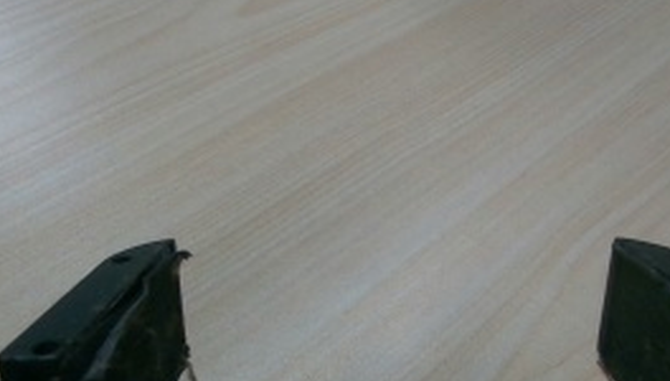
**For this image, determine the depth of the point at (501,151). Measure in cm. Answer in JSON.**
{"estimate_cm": 19.3}

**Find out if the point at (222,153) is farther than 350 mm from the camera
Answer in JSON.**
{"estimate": false}

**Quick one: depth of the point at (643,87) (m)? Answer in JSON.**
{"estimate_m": 0.219}

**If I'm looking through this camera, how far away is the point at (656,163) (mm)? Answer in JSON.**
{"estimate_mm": 191}

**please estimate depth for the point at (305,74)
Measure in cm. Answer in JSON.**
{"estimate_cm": 21.5}

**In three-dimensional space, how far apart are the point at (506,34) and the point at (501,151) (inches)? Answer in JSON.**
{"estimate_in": 2.8}

